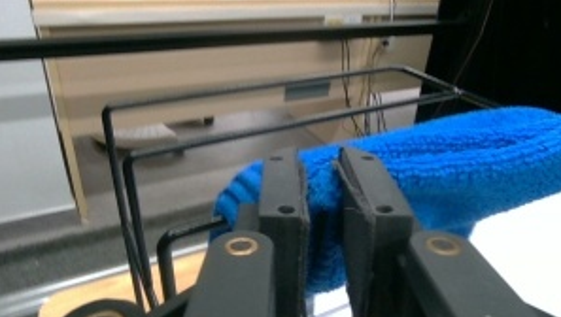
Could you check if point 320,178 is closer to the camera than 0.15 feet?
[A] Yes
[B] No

B

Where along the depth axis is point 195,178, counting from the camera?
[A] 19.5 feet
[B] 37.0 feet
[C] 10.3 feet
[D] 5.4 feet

D

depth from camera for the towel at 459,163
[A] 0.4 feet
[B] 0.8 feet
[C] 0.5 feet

A

